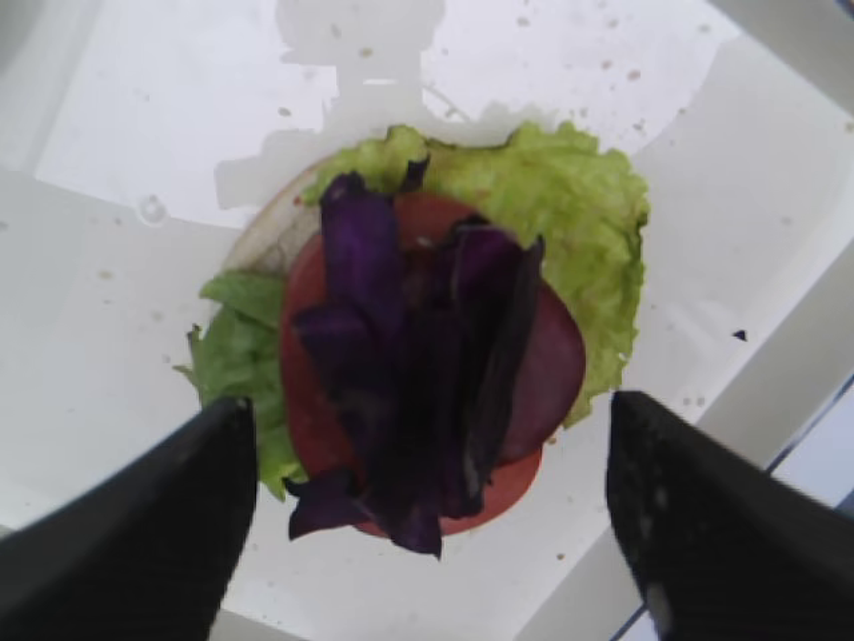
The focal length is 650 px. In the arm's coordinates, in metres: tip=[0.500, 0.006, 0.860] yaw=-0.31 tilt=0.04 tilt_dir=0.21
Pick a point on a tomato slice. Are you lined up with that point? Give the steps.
Tomato slice: pixel (529, 386)
Spot straight below the gripper: (430, 404)
Gap right in the picture ≈ 0.024 m
Gap up in the picture ≈ -0.007 m (as if seen from straight overhead; perspective puts the point's pixel above the landing spot)
Picture right, in the arm's axes = (cos(yaw), sin(yaw)) = (cos(-0.31), sin(-0.31)) = (0.952, -0.305)
Picture up, in the arm's axes = (-sin(yaw), cos(yaw)) = (0.305, 0.952)
Move = gap right · picture right + gap up · picture up = 0.024 · (0.952, -0.305) + (-0.007) · (0.305, 0.952) = (0.021, -0.014) m
Target = tip + move = (0.500, 0.006) + (0.021, -0.014) = (0.521, -0.008) m
Length of the move = √(0.021² + (-0.014)²) = 0.025 m
Lined up (within 0.02 m)? 0.025 ≥ 0.02, so no
